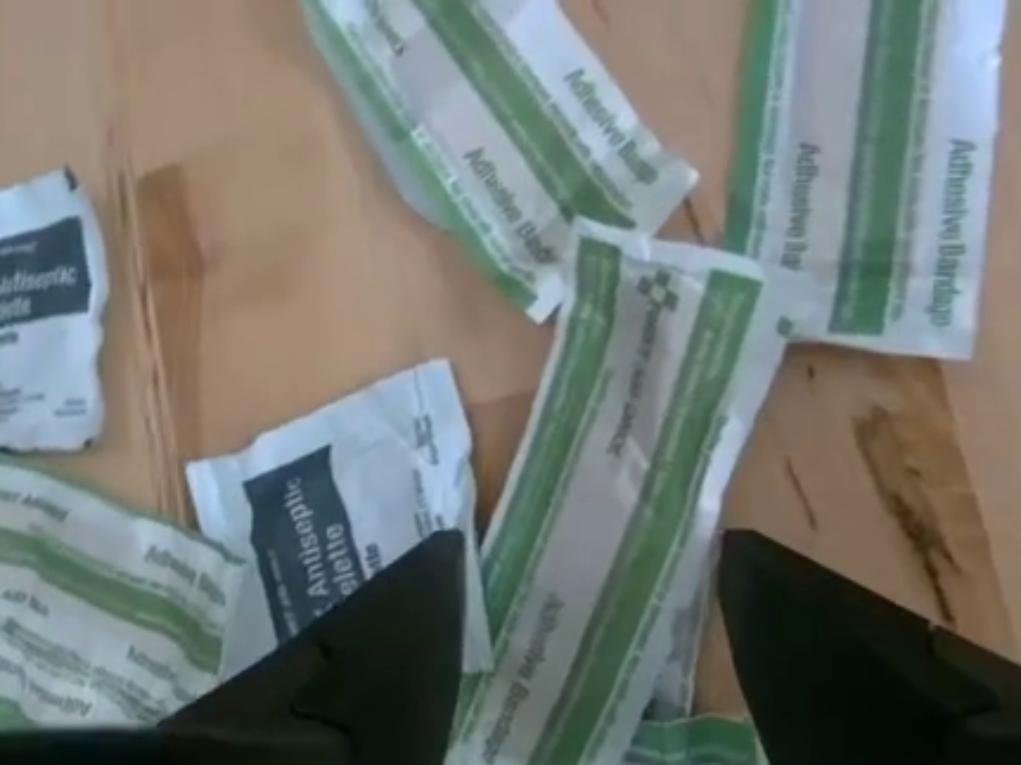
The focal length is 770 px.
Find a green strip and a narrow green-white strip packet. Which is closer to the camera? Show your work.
Green strip: pixel (67, 569), depth: about 15.0 cm
Narrow green-white strip packet: pixel (872, 72), depth: about 11.0 cm
Compare the depths: 11.0 < 15.0
Closer to the camera: narrow green-white strip packet
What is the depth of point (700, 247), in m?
0.12
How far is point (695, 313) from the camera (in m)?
0.12
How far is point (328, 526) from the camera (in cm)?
13.2
